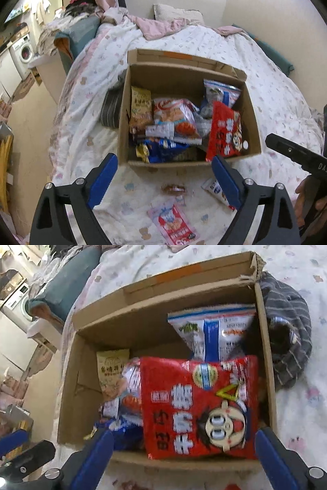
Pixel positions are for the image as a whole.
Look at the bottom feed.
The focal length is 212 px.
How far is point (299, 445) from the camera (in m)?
0.206
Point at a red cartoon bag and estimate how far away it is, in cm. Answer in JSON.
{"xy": [199, 410], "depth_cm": 19.5}
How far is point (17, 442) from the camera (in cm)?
18.5
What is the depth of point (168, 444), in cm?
20.0
